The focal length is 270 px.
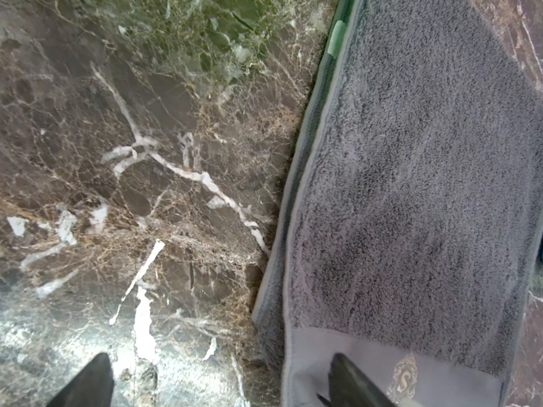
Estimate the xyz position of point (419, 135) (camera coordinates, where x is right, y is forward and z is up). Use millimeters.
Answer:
(138, 298, 61)

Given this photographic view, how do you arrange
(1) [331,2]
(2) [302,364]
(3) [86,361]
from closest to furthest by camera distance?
(3) [86,361]
(2) [302,364]
(1) [331,2]

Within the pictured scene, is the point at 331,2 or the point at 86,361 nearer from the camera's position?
the point at 86,361

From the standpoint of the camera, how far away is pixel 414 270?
0.287 meters

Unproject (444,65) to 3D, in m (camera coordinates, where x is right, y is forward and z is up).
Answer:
(0.168, 0.318, 0.129)

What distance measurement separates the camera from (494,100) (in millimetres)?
381

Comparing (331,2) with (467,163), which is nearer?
(331,2)

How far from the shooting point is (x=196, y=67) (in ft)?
0.561

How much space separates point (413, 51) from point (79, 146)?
0.980 ft

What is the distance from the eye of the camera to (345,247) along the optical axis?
0.240 meters

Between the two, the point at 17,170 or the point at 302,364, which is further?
the point at 302,364

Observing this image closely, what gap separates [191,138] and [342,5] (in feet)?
0.551

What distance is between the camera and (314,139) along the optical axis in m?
0.219

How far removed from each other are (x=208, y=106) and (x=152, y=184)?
6.1 centimetres

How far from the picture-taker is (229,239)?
0.190 meters

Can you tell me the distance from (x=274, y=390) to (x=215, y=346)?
7.1cm

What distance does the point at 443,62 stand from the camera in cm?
31.8

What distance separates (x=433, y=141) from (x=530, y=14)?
0.830 ft

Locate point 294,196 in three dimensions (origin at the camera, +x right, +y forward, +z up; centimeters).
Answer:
(1.5, 21.6, 0.5)

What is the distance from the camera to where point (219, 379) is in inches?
7.49

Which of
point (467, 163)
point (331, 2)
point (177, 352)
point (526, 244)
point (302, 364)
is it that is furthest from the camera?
point (526, 244)

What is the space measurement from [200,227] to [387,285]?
17.9cm

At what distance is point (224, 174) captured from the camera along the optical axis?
0.186 metres
